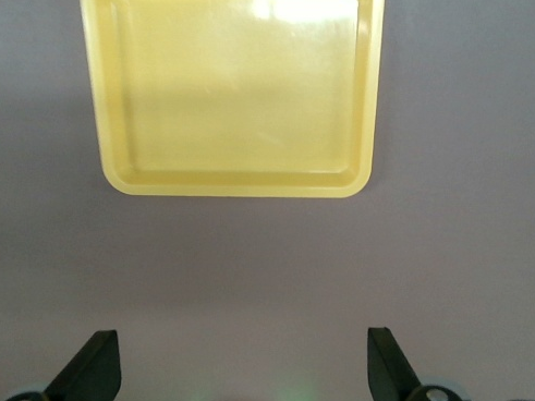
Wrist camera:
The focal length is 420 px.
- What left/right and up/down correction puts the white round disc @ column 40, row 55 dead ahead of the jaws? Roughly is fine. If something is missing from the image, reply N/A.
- N/A
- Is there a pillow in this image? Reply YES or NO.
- NO
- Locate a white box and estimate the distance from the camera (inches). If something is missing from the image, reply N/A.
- N/A
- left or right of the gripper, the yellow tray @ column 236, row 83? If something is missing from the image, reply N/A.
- left
